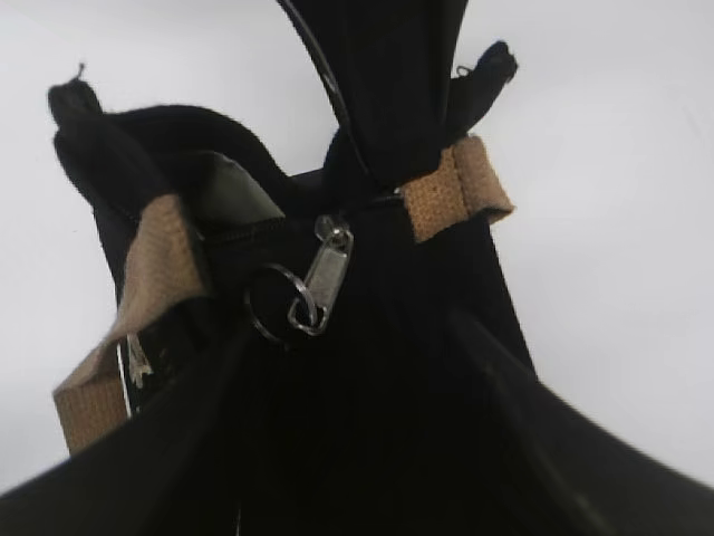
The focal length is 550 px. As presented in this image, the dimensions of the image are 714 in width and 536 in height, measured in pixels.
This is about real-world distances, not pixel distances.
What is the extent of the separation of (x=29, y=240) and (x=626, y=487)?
32.4 centimetres

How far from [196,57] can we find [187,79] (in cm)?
1.6

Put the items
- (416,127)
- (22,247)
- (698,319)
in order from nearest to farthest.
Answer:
1. (416,127)
2. (22,247)
3. (698,319)

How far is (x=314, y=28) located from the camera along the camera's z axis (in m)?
0.14

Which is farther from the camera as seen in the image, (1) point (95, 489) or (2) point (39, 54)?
(2) point (39, 54)

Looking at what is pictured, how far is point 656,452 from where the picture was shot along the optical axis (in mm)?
344

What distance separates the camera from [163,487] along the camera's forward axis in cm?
6.4

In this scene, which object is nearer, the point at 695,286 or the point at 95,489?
the point at 95,489

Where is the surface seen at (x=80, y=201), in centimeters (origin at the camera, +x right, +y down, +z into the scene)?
(-15.9, -2.6, 31.5)

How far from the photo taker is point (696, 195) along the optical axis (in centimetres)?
39.4

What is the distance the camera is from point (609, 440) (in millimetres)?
75

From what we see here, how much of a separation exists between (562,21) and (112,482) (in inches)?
17.00

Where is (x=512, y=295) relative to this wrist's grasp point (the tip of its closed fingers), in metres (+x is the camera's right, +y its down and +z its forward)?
(0.099, 0.005, 0.229)

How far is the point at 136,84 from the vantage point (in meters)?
0.34

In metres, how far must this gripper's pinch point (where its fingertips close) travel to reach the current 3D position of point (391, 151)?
0.06

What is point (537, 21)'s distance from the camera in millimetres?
402

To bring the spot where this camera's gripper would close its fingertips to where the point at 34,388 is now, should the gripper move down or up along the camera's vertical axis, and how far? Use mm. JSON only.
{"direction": "down", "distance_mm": 48}

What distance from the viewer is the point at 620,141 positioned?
15.45 inches

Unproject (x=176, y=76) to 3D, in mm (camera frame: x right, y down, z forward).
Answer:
(-113, -106, 342)

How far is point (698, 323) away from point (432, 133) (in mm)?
309

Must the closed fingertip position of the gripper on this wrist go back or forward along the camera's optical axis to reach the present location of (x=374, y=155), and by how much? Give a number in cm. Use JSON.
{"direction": "forward", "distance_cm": 3.2}

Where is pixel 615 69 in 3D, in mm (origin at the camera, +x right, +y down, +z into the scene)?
(188, -131, 406)

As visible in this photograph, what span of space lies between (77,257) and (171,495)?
27.9 cm

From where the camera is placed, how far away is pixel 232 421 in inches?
3.73

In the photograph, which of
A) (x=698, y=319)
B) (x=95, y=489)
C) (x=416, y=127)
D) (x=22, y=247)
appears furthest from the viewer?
(x=698, y=319)

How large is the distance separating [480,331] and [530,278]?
261 mm

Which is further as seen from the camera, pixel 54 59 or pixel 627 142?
pixel 627 142
